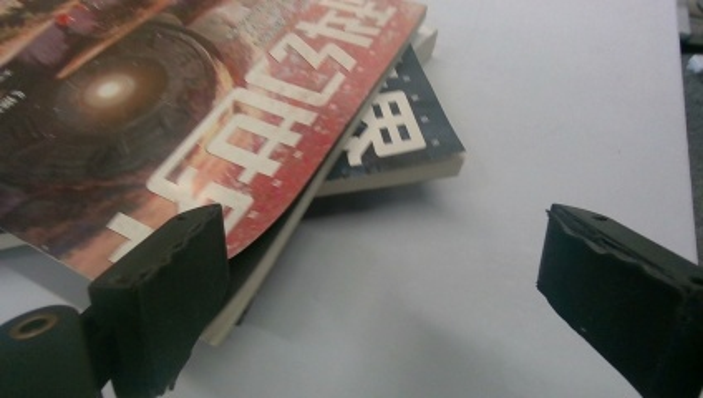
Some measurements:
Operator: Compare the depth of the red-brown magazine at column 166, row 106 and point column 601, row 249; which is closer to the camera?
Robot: point column 601, row 249
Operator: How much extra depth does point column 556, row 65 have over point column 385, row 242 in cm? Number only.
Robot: 6.4
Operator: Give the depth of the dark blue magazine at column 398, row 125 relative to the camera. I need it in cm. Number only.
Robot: 14.9
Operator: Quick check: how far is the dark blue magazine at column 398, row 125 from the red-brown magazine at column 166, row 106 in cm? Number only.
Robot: 9.5
